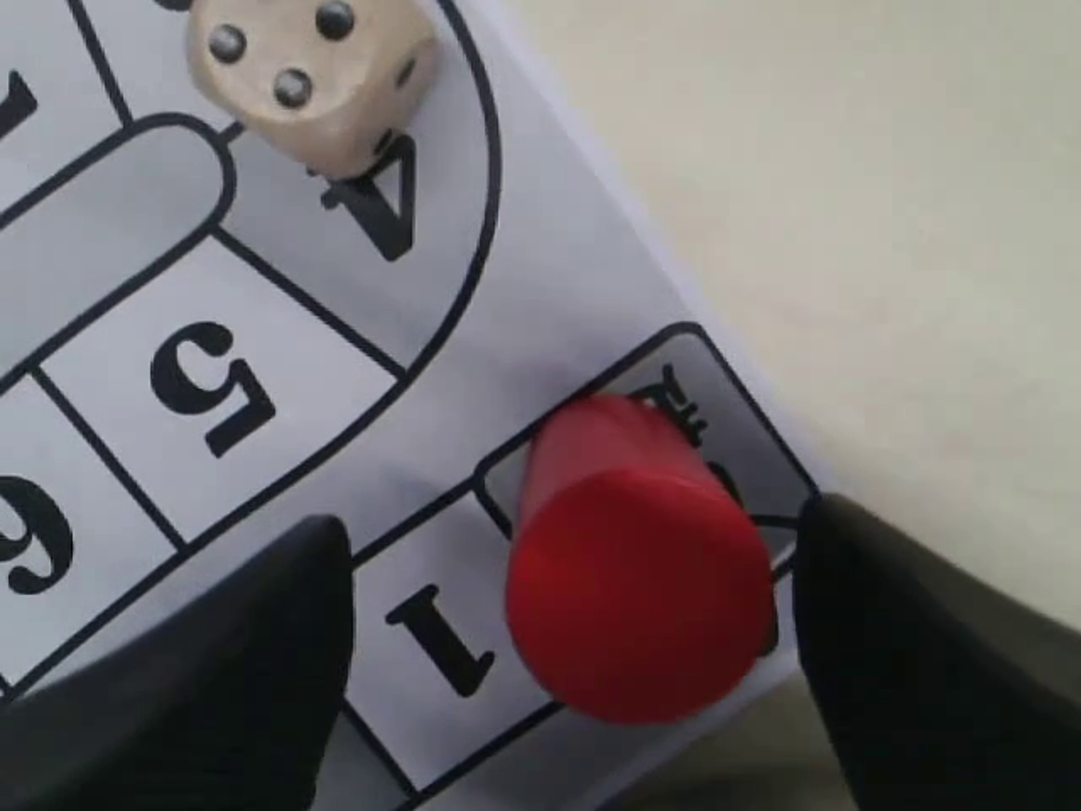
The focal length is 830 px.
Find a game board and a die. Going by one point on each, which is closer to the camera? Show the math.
Game board: at (249, 345), depth ≈ 15.6 cm
Die: at (325, 76), depth ≈ 12.2 cm
Compare the depths: 12.2 < 15.6
Closer: die
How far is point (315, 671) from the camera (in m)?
0.104
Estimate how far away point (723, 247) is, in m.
0.154
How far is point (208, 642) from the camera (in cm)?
8.1
